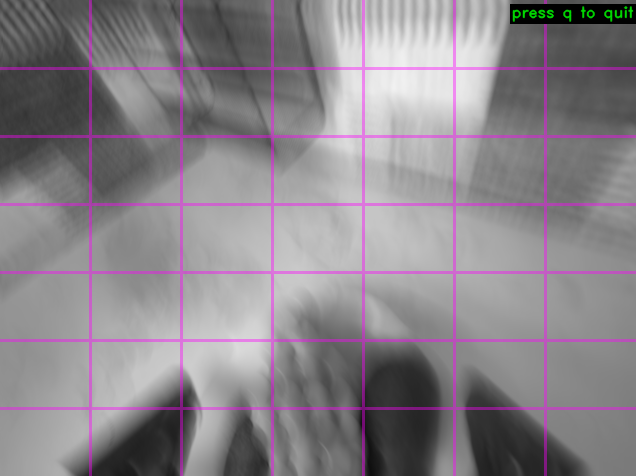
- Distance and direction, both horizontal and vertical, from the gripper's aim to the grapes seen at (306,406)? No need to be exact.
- 0.01m to the left / 0.09m down
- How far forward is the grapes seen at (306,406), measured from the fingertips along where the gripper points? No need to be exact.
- 0.05m
